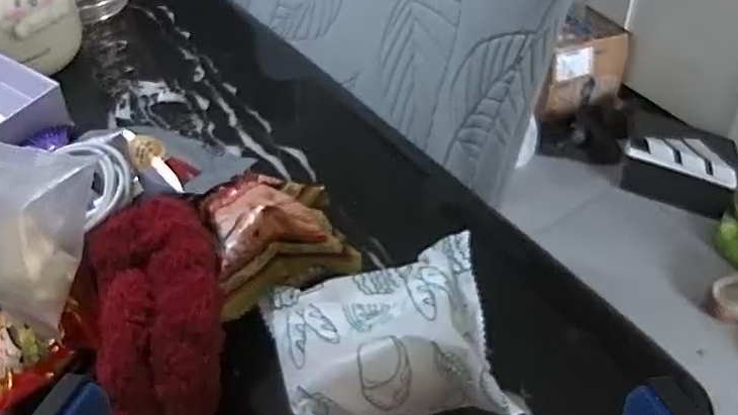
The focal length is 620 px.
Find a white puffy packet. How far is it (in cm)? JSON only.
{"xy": [383, 347], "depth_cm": 20.3}
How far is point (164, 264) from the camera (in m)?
0.220
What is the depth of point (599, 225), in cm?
137.3
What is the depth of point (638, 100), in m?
1.649
